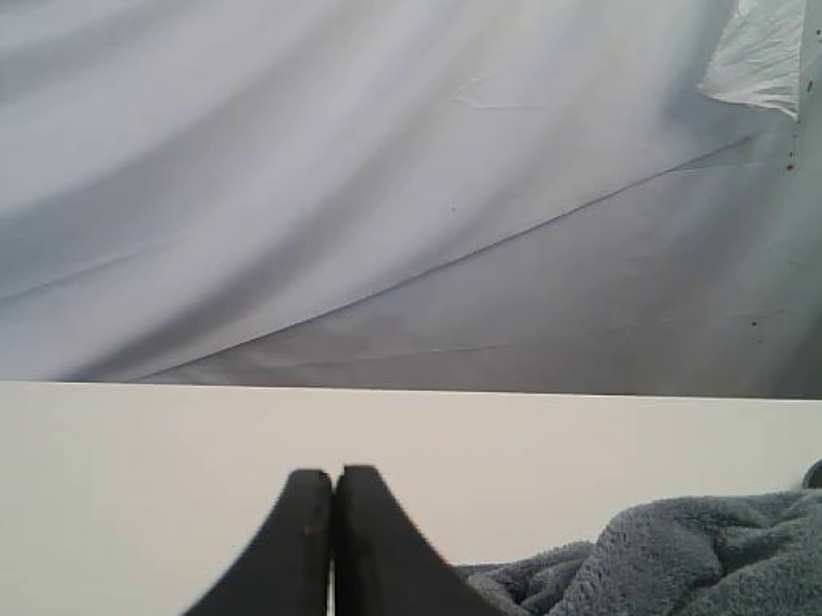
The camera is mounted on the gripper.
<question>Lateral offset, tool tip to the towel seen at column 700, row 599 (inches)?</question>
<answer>3.6 inches to the right</answer>
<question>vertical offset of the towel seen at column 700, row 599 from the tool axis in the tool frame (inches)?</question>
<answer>2.2 inches down</answer>
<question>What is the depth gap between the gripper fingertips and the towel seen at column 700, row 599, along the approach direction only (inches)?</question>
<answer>2.4 inches</answer>
